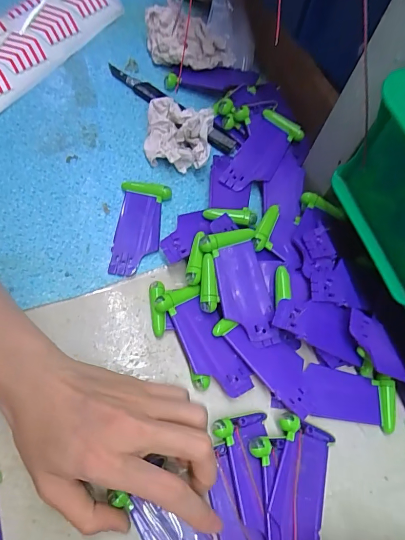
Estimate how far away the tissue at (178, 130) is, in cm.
33.1
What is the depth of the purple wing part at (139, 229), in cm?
31.5
